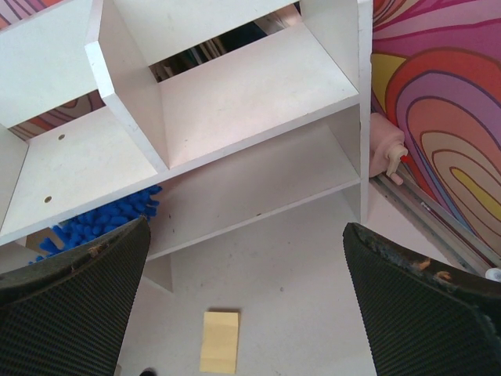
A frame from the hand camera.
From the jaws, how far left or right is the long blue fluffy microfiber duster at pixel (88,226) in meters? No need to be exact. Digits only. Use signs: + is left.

0.17

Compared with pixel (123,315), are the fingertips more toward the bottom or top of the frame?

top

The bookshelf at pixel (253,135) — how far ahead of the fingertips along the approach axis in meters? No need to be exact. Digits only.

0.13

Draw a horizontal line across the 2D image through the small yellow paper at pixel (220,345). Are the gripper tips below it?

nope

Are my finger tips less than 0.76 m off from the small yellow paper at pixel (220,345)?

yep

